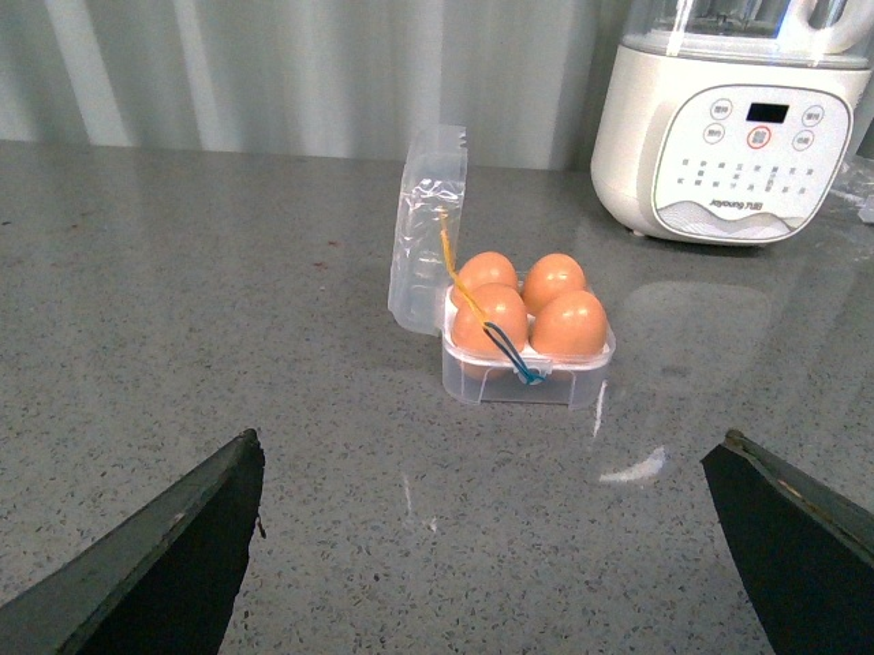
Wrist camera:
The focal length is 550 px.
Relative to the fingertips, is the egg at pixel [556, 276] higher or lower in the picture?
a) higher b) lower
a
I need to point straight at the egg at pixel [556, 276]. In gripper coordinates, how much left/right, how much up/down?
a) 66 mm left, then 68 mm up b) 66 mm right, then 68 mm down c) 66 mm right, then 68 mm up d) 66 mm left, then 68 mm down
b
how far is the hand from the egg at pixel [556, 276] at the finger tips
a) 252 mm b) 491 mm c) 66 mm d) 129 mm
a
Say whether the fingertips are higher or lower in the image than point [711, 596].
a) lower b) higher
b
